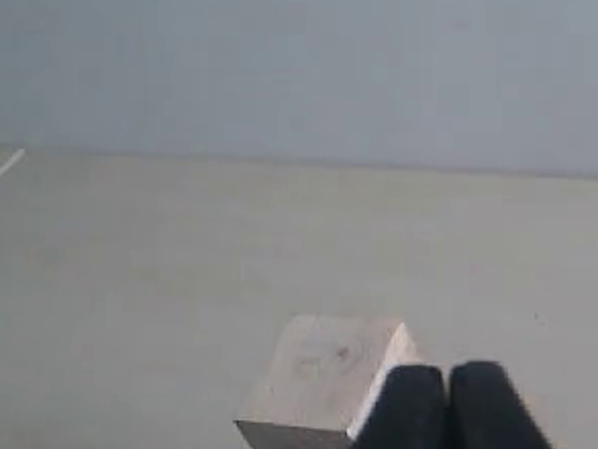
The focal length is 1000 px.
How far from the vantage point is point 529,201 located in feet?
2.283

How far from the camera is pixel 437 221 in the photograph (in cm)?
71.9

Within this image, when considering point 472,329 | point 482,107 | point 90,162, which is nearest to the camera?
point 472,329

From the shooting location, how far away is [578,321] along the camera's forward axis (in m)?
0.592

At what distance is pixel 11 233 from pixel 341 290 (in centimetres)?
36.8

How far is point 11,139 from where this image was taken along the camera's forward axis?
41.15 inches

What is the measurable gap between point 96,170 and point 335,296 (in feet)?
1.186

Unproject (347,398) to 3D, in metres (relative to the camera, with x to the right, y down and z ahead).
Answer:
(0.014, 0.049, 0.288)

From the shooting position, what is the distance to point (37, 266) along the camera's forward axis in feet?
2.874

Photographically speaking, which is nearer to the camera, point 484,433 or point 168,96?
point 484,433

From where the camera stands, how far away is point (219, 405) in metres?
0.660

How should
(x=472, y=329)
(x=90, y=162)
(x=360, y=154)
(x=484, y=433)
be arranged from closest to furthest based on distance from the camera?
(x=484, y=433)
(x=472, y=329)
(x=360, y=154)
(x=90, y=162)

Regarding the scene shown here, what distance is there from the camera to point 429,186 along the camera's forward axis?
2.475 feet

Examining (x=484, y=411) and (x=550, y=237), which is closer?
(x=484, y=411)

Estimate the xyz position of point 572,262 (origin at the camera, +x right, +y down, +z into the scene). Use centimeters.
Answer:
(17.5, 2.5, 63.1)

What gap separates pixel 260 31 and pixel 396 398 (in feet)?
2.173

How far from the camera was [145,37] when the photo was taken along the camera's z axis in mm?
822

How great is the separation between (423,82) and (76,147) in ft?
1.376

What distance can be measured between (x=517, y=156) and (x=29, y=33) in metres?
0.446

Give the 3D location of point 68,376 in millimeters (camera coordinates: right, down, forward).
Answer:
(-158, 105, 743)

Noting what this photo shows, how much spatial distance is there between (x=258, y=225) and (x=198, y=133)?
0.403ft

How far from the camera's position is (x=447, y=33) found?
653 millimetres

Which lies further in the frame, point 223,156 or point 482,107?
point 223,156
